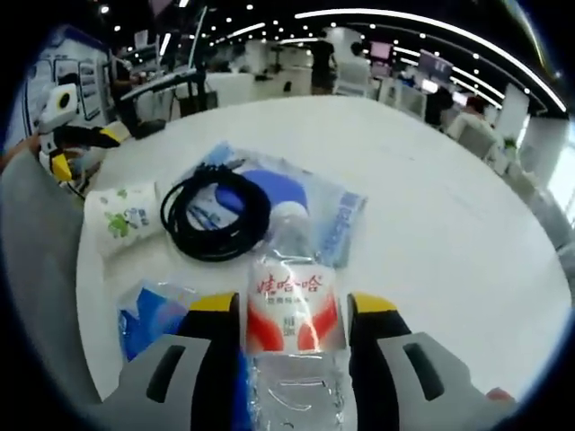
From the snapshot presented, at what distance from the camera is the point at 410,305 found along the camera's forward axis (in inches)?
5.12

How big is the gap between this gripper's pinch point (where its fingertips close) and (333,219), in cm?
7.9

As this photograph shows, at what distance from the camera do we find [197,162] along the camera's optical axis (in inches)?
10.66

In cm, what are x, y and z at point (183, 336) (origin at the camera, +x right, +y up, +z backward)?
(-4.5, -5.2, -5.8)

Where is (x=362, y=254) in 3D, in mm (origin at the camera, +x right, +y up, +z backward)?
(68, -40, -171)

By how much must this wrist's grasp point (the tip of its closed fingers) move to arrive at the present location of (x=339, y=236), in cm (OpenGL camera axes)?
(3.1, 3.4, -3.7)

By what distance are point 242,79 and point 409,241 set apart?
80.73 inches

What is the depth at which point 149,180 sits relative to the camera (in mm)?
236

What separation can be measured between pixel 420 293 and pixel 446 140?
791mm

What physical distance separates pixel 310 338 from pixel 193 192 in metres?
0.19

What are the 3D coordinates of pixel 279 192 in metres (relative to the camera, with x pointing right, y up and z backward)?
(-0.012, 0.021, -0.202)

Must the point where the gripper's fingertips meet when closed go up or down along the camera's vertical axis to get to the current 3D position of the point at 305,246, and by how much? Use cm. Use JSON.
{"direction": "up", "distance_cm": 3.4}

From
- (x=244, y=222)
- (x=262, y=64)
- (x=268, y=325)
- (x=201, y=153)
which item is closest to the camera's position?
(x=268, y=325)

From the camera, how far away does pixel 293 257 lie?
0.11 meters

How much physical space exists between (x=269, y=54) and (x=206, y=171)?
5.21 metres

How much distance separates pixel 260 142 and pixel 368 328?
1.075 ft

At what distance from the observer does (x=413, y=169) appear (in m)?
0.31

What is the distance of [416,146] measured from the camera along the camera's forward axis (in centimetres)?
40.9

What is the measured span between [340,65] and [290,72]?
2.15 m

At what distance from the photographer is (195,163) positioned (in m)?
0.27

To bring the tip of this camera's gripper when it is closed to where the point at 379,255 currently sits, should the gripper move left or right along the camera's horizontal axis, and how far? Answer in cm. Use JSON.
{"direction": "right", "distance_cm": 7.5}

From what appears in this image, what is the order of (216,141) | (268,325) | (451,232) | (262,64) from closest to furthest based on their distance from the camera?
(268,325) → (451,232) → (216,141) → (262,64)

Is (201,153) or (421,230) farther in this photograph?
(201,153)

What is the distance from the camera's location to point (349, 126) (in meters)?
0.44

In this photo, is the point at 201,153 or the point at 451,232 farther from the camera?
the point at 201,153

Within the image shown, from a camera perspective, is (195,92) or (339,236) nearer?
(339,236)

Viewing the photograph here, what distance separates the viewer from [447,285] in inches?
5.56
